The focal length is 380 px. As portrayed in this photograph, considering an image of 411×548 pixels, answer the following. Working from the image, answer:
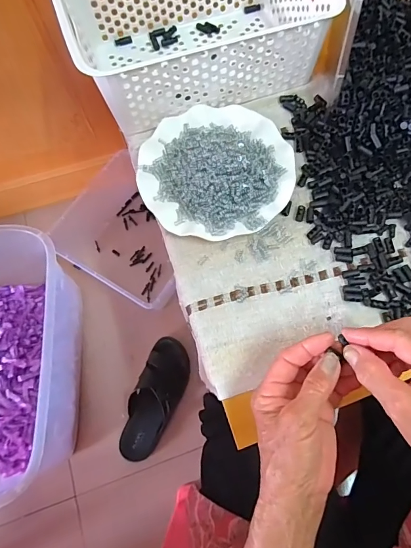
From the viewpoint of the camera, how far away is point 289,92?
502mm

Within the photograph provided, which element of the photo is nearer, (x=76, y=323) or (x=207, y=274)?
(x=207, y=274)

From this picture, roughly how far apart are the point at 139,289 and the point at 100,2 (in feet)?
1.975

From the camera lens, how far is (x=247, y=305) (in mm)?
414

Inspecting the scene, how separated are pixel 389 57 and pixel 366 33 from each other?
0.045 metres

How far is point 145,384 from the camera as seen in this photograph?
32.56 inches

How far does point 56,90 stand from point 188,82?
0.411m

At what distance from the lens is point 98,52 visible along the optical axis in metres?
0.543

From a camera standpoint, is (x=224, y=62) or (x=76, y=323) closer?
(x=224, y=62)

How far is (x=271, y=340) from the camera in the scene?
0.399m

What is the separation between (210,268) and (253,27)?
15.24 inches

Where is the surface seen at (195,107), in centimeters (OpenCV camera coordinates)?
(-1.1, -21.3, 48.3)

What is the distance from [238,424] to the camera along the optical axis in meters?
0.378

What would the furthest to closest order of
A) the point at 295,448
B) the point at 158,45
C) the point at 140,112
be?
the point at 158,45, the point at 140,112, the point at 295,448

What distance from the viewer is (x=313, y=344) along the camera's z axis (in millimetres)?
329

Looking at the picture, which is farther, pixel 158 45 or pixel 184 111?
pixel 158 45

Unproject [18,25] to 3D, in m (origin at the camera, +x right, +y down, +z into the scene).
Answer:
(-0.293, -0.391, 0.610)

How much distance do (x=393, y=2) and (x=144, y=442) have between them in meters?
0.863

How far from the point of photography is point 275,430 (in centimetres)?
30.5

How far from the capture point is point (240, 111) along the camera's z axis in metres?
0.479

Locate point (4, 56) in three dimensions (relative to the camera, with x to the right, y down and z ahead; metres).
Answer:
(-0.333, -0.364, 0.651)

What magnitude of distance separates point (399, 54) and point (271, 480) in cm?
50.4

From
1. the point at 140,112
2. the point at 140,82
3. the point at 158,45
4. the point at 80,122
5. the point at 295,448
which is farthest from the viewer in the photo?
the point at 80,122
